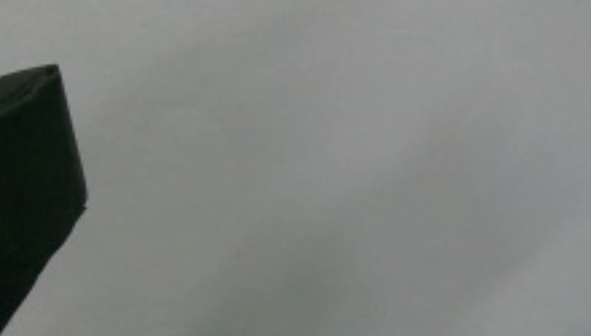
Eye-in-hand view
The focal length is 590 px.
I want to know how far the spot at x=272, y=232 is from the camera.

I'd say 160 mm.

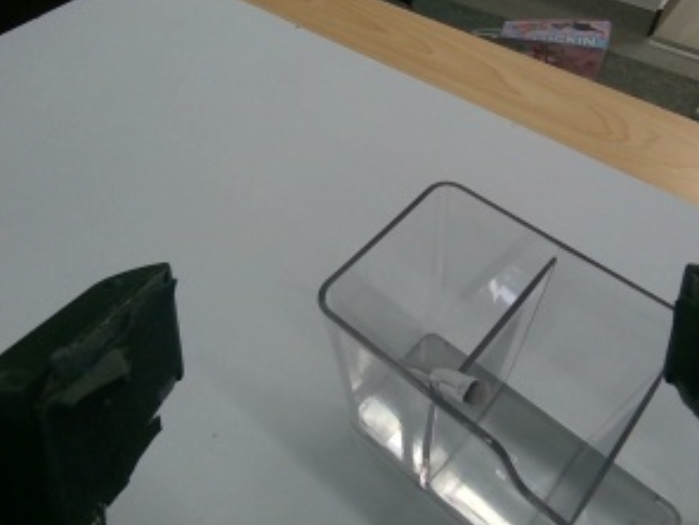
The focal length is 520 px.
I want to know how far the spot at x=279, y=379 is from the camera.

I'd say 240 mm.

